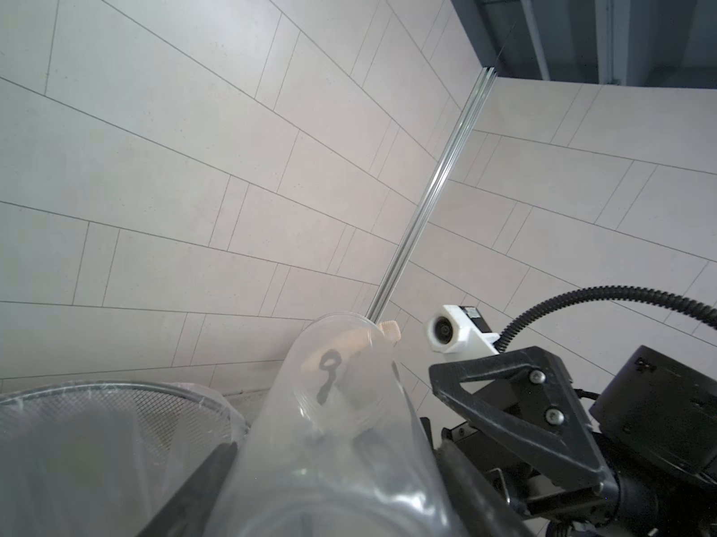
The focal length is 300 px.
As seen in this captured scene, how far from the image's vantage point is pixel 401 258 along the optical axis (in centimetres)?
92.2

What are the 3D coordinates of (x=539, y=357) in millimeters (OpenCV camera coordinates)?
(112, 52, 194)

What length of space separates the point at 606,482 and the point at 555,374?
5.2 centimetres

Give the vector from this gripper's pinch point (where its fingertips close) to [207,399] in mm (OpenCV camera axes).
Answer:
(-142, 67, 187)

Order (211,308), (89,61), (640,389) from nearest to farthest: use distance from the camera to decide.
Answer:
(640,389), (89,61), (211,308)

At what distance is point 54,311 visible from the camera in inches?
16.30

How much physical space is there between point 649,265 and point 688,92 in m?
0.327

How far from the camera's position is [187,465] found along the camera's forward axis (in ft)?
0.877

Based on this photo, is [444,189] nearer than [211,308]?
No

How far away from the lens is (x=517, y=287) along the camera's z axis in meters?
0.771

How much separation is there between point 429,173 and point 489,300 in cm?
36.4

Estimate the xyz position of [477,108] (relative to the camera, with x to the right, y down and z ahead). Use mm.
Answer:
(324, -413, 873)

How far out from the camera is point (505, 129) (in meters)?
0.845

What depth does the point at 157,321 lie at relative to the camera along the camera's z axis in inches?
20.54

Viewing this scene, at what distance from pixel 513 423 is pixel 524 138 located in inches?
32.92

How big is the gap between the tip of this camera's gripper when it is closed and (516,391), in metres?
0.133

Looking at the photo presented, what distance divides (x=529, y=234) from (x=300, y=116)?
0.597m

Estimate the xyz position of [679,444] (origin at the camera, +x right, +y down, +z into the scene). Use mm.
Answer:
(178, 92, 178)

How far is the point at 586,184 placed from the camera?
72.5 centimetres

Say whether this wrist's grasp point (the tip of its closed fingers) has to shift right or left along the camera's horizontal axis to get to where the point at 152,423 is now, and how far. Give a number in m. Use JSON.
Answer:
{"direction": "left", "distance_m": 0.184}

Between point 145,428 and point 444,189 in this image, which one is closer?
point 145,428

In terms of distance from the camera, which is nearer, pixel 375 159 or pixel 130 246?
pixel 130 246

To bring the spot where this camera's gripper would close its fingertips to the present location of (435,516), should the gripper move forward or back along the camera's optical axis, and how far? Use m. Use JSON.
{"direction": "back", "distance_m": 0.022}

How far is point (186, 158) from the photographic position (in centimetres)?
45.9

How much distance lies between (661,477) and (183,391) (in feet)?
1.168

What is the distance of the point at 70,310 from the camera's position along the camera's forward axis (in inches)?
16.80

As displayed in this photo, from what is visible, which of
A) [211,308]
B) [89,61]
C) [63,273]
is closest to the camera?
[89,61]
